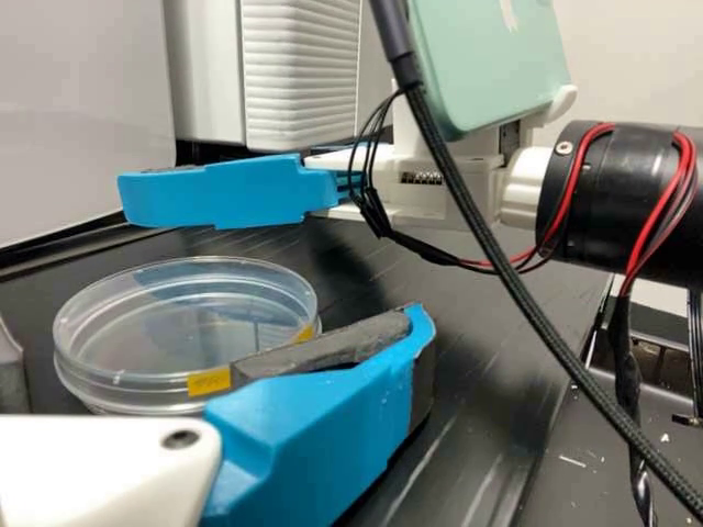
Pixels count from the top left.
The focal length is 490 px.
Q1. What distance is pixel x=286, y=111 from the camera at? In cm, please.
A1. Pixel x=286, y=111 sits about 38.9 centimetres away.

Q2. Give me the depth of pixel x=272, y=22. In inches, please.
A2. It's roughly 14.4 inches from the lens.

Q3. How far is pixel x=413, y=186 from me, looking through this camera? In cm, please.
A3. Its depth is about 23.5 centimetres.

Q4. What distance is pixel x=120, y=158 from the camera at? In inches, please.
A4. That's 14.1 inches.

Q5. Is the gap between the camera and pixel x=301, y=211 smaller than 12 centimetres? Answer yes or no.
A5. No.

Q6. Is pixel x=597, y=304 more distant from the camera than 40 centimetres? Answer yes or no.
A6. No.

